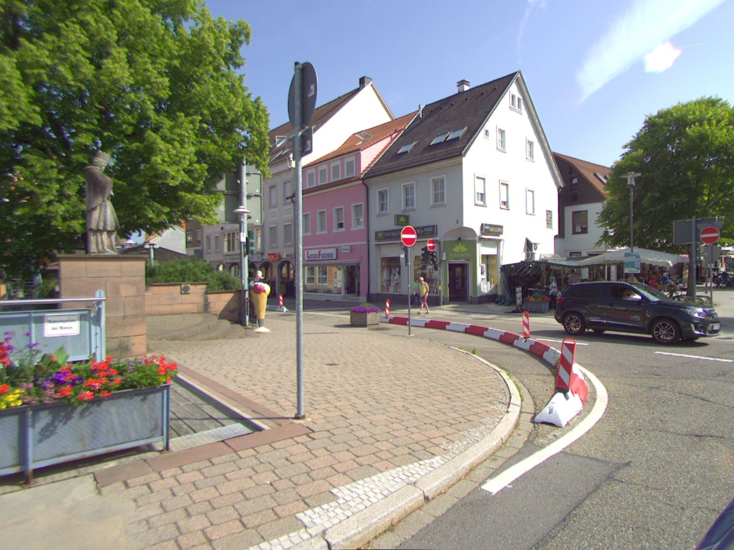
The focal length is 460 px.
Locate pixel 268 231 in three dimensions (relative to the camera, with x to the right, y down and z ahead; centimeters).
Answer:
(-844, -361, 3928)

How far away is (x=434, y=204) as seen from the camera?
80.9 ft

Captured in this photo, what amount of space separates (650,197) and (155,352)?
67.7ft

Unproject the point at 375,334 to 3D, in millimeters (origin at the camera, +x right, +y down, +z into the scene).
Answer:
(241, 1664, 13142)

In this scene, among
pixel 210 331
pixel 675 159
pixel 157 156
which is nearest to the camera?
pixel 210 331

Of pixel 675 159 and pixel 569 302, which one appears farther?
pixel 675 159

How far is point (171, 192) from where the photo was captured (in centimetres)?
1729

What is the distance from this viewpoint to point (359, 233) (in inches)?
1171

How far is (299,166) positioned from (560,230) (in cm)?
3334

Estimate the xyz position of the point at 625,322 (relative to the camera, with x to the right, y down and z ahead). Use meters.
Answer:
(7.08, 1.25, 12.20)

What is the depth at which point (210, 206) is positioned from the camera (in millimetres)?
14140

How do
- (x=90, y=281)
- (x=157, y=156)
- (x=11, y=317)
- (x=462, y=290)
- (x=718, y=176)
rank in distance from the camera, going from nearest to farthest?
(x=11, y=317)
(x=90, y=281)
(x=157, y=156)
(x=718, y=176)
(x=462, y=290)

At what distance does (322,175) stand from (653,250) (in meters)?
21.8

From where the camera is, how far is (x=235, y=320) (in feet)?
52.5

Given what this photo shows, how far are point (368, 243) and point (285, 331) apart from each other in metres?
14.7

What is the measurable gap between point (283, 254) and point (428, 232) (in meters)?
16.1

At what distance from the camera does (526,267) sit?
26.1m

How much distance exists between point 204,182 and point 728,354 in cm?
1553

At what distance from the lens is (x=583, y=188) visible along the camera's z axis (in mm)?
32964

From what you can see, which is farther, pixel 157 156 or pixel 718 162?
pixel 718 162

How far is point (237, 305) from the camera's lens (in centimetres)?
1604

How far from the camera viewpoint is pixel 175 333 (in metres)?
10.4
